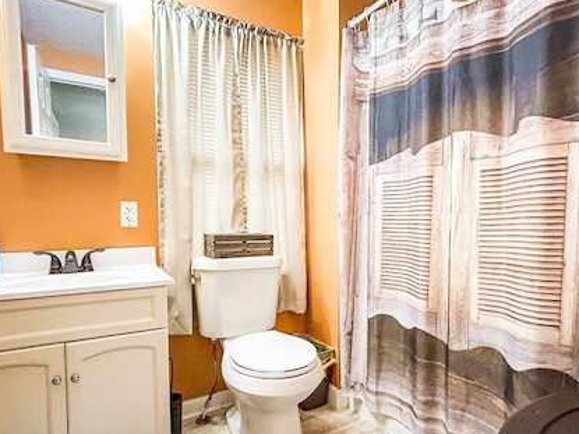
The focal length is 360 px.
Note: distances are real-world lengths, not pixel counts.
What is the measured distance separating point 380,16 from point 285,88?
617 millimetres

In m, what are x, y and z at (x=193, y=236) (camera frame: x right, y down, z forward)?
(-0.46, 0.10, 1.85)

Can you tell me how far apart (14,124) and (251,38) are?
3.69 ft

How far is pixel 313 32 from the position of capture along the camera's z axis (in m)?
2.07

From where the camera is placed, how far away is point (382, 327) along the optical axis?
1.62 meters

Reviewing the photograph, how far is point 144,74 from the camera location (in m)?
1.83

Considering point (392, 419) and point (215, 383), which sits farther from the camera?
point (215, 383)

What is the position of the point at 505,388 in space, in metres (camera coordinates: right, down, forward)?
(0.71, 0.57, 1.09)

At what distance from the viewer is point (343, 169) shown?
1.78 metres

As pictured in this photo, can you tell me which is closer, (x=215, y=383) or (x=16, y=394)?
(x=16, y=394)

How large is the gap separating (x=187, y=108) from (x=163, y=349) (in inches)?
43.7

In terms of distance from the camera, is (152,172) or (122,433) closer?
(122,433)

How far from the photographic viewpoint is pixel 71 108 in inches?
66.6

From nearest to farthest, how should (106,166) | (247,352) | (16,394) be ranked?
(16,394)
(247,352)
(106,166)

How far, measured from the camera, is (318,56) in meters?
2.03

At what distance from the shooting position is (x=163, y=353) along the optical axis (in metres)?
1.42

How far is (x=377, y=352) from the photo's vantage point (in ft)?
5.36

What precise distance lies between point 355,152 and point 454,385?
43.7 inches

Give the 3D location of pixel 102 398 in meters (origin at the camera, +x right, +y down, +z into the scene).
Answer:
(-0.64, 0.64, 1.31)

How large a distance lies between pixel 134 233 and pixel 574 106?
5.78 feet

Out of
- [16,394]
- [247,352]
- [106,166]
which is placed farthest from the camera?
[106,166]

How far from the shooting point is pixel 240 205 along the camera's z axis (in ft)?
6.37

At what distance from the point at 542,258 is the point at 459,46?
0.79m
